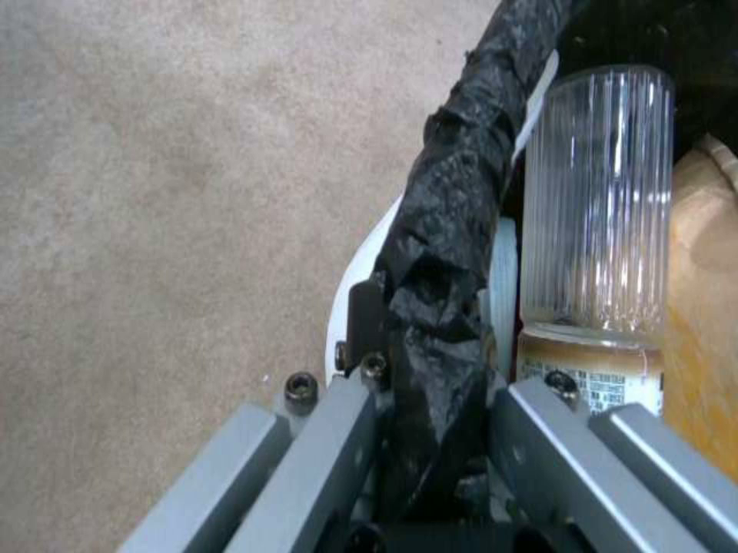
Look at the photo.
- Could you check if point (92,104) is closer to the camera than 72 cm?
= yes
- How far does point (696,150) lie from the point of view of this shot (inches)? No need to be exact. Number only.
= 6
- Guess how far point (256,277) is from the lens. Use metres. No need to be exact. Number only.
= 0.50
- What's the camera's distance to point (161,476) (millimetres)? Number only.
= 381
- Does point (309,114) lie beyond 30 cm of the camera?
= yes
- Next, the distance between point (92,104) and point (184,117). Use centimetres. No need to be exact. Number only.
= 12
